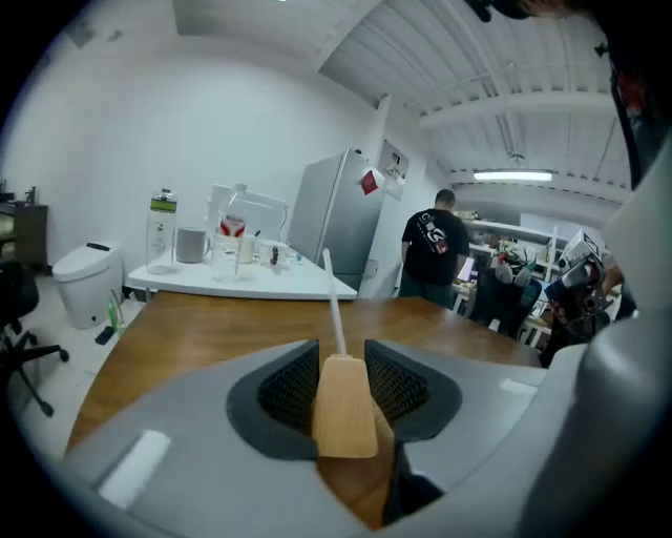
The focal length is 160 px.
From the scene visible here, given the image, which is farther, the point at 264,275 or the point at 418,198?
the point at 418,198

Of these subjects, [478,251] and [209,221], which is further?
[478,251]

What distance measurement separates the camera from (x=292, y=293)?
0.40m

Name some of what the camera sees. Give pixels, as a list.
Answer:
- small wooden block [345, 404]
- spatula [334, 299]

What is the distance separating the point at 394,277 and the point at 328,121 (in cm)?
212.7

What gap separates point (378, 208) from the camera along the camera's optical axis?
4.200ft

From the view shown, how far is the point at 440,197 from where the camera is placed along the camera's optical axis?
1.35 m

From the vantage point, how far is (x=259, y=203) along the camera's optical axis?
1.990 ft

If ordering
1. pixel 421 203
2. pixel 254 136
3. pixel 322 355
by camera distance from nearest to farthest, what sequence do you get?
1. pixel 322 355
2. pixel 254 136
3. pixel 421 203

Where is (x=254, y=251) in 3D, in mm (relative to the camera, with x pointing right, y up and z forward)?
(-311, 56, 558)

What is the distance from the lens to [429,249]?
1340 mm

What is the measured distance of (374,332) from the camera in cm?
34.9

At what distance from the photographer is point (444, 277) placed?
129.0cm

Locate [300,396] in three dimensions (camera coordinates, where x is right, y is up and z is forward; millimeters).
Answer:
(-23, -84, 84)

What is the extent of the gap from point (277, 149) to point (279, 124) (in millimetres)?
271

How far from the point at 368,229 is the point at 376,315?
0.95 m

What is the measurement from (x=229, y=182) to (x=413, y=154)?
2.27 meters

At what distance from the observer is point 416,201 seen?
2074mm
